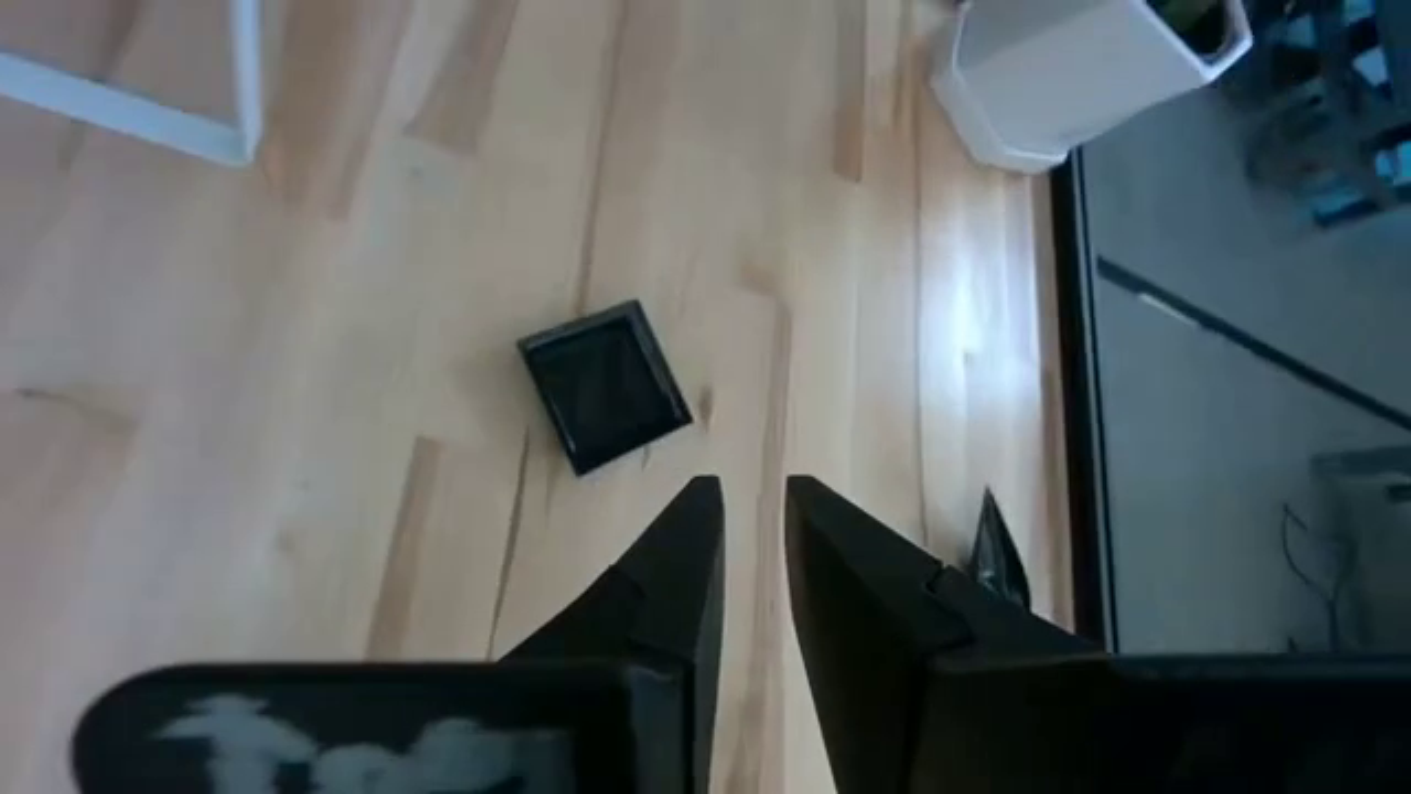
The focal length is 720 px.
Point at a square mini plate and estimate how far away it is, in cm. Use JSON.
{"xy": [605, 382], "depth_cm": 31.7}
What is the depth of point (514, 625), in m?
0.285
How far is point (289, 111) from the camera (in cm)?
28.7
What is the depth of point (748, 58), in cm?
41.9
